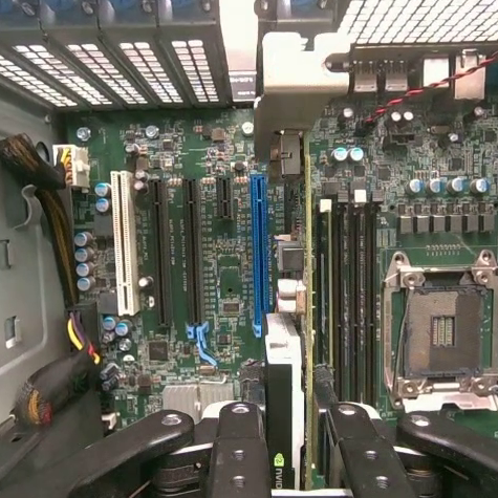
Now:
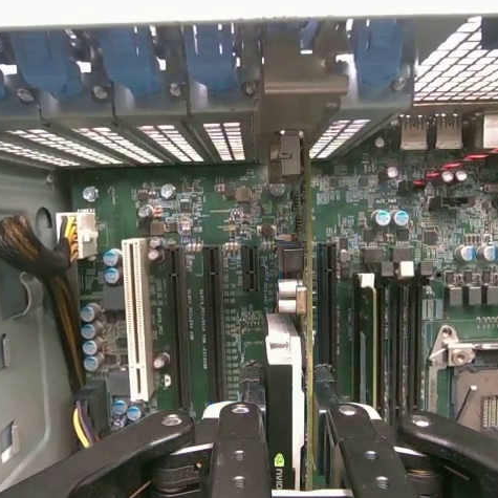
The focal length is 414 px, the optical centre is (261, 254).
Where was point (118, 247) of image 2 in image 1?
[108, 181]
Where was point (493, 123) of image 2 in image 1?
[431, 65]
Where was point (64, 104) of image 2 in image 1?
[59, 16]
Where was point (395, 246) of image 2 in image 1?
[353, 181]
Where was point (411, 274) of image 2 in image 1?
[364, 200]
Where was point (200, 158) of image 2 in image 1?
[179, 98]
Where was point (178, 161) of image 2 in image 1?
[161, 102]
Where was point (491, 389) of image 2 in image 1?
[439, 310]
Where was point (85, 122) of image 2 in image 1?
[76, 36]
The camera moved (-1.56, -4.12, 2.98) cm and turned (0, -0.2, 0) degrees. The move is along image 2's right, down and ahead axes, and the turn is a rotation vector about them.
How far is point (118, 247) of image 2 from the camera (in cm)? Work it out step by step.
Same point in image 1: (108, 181)
Lens distortion: small
Corrected for the turn = (108, 181) rotated by (0, 0.2, 0) degrees = (110, 181)
Parallax in y = 181 - 247 = -66 px
Pixels from centre = 181 - 254 = -73 px
Depth = (focal length * move down - pixels from centre * move ahead) / parallax = (414 * (-4.12) - (-73) * 2.98) / (-66) = (-1705.68 - (-217.54)) / (-66) = -1488.14 / (-66) = 22.5 cm
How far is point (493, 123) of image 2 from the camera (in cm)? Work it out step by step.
Same point in image 1: (431, 65)
Lens distortion: small
Corrected for the turn = (431, 65) rotated by (0, 0.2, 0) degrees = (433, 65)
Parallax in x = 433 - 493 = -60 px
Pixels from centre = 433 - 261 = 172 px
Depth = (focal length * move right - pixels from centre * move ahead) / parallax = (414 * (-1.56) - 172 * 2.98) / (-60) = (-645.84 - 512.56) / (-60) = -1158.4 / (-60) = 19.3 cm
